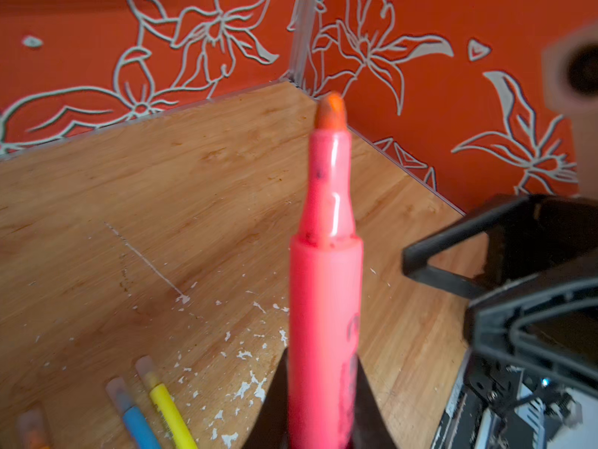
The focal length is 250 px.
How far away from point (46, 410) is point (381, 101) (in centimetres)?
78.8

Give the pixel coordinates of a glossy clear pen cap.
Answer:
(145, 367)

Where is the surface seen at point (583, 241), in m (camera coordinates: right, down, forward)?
(0.133, 0.008, 0.110)

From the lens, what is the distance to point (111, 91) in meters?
0.498

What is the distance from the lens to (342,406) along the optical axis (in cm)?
5.4

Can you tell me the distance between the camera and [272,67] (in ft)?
2.413

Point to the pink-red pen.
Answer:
(325, 296)

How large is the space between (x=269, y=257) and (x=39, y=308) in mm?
281

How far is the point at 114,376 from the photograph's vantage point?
0.300 meters

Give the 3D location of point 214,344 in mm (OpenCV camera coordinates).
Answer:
(-107, 143, 334)

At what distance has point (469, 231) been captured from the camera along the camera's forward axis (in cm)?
13.3

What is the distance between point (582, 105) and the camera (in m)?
0.102

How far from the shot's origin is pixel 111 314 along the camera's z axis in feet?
1.091

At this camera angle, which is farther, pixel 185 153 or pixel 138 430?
pixel 185 153

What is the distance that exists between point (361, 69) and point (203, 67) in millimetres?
400

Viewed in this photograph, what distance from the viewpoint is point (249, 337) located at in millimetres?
345

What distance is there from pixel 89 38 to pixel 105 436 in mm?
535

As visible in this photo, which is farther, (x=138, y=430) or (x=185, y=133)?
(x=185, y=133)

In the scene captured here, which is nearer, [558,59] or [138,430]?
[558,59]
